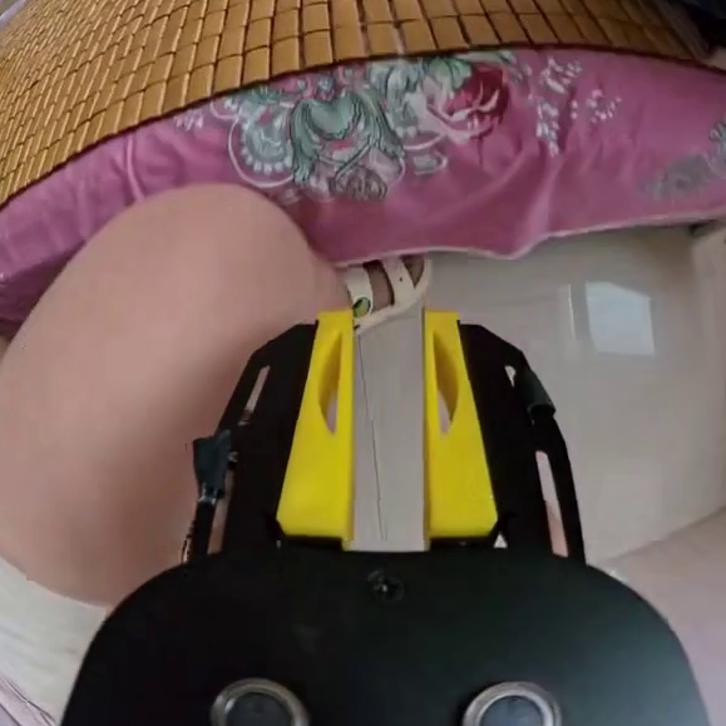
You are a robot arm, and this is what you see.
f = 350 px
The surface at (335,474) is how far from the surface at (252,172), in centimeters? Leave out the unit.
25.6
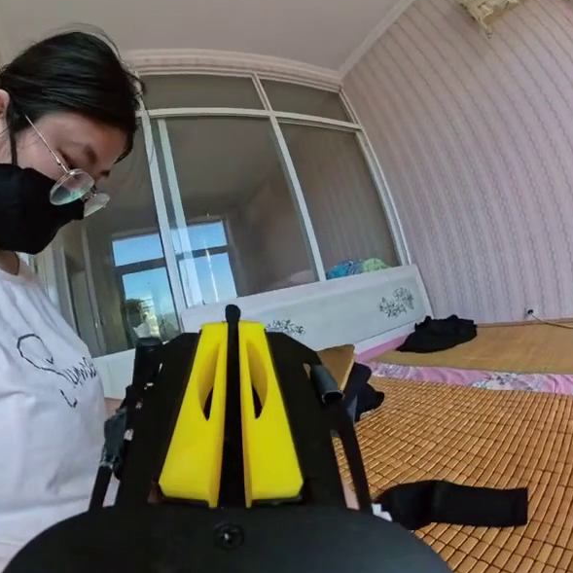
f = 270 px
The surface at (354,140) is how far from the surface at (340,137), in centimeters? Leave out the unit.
17.8
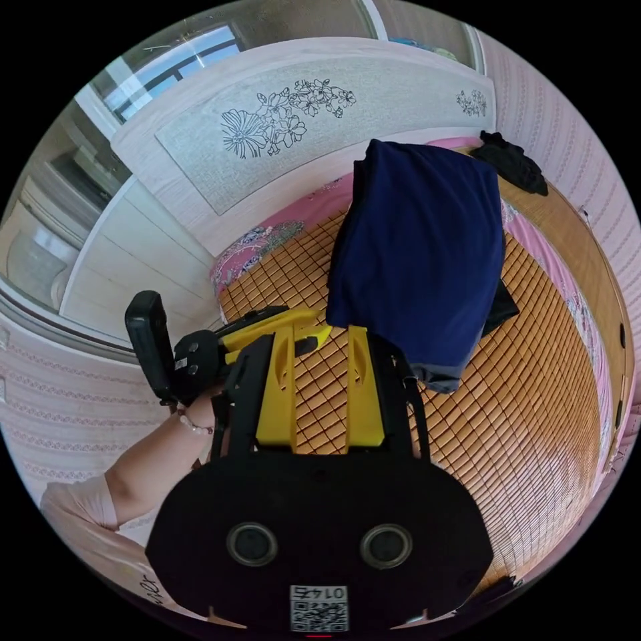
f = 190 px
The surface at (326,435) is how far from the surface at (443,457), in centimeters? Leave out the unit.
25.4
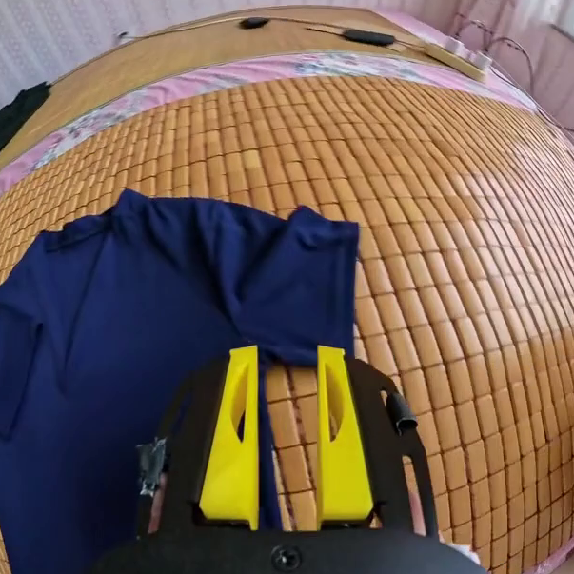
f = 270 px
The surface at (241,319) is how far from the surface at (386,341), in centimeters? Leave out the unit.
14.4
